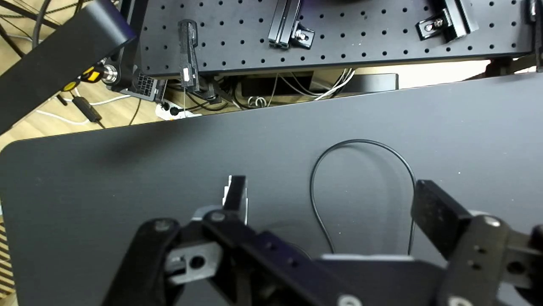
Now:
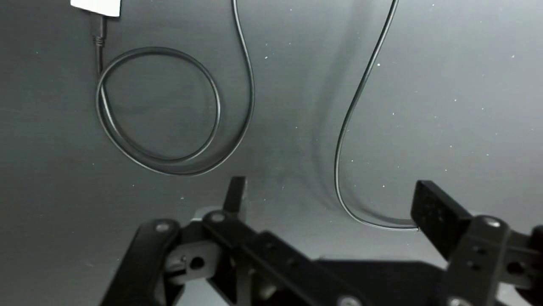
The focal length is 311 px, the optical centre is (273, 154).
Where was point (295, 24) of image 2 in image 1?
[355, 209]
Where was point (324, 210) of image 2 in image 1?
out of view
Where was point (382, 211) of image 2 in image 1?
out of view
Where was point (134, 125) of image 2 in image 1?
hidden
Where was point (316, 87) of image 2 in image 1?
[379, 245]
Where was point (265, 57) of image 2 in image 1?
[339, 232]
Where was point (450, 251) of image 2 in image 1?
on the gripper
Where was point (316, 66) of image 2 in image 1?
[375, 231]
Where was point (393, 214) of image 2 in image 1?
out of view
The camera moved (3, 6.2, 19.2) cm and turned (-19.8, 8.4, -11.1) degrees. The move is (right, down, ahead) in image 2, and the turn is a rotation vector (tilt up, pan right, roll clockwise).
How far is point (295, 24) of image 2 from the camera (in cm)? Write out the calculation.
In image 1: (355, 209)
Lens distortion: small
Without the rotation = (355, 209) rotated by (19.8, -8.4, 11.1) degrees = (306, 111)
Shift in y = 111 - 24 = 87 px
Pixels from centre = 111 - 154 = -43 px
Depth = (focal length * move down - pixels from centre * move ahead) / shift = (311 * 6.2 - (-43) * 19.2) / 87 = (1928.2 - (-825.6)) / 87 = 2753.8 / 87 = 31.7 cm
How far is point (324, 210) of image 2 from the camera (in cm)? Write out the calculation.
In image 1: out of view, so can't triangulate
Estimated depth ~ 41.0 cm
